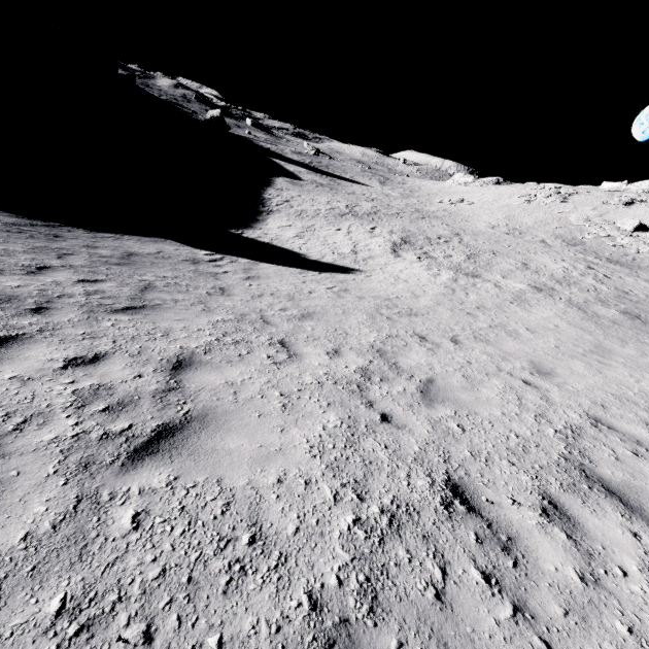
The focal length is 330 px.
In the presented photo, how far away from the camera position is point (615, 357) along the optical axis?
983cm

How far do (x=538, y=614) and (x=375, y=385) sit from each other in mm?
3494

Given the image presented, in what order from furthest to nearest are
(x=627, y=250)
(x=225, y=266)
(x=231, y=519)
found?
(x=627, y=250) → (x=225, y=266) → (x=231, y=519)

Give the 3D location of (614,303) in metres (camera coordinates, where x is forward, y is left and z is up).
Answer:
(16.37, -14.34, 1.05)

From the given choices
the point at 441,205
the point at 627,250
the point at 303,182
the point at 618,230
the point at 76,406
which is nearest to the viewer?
the point at 76,406

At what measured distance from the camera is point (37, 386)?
3548 millimetres

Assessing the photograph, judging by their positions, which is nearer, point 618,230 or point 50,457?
point 50,457

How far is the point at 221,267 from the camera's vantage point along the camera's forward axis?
1316cm

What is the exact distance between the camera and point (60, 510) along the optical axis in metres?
2.30

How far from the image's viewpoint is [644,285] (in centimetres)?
2106

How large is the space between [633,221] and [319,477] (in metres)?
49.1

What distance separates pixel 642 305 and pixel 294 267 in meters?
17.4

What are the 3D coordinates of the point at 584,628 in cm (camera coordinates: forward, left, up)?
(239, -188, -220)

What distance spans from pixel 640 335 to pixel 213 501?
627 inches

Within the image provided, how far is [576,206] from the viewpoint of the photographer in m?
43.4

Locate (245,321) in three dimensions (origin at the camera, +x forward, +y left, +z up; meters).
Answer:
(7.52, 1.80, 0.06)

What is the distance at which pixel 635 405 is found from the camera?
22.4ft

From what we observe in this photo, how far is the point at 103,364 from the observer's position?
171 inches

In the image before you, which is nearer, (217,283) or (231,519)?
(231,519)

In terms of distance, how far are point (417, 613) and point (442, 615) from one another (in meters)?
0.18

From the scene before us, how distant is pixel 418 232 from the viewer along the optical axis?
1121 inches

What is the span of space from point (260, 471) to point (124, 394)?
6.36 feet

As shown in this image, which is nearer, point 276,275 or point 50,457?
point 50,457
